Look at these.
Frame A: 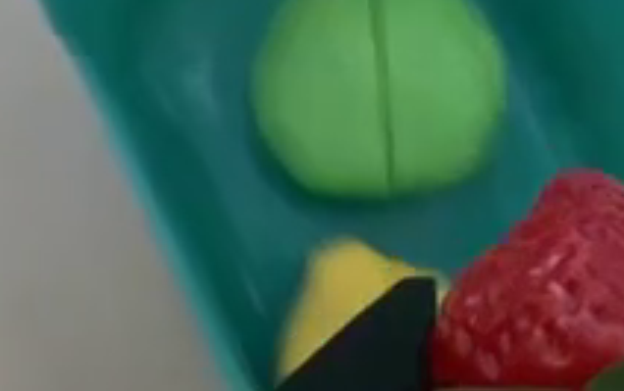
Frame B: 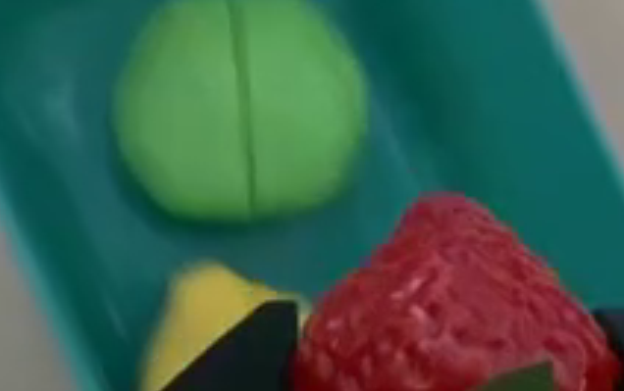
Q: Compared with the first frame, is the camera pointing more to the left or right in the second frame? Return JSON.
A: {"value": "right"}
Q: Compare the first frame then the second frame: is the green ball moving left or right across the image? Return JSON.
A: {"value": "left"}
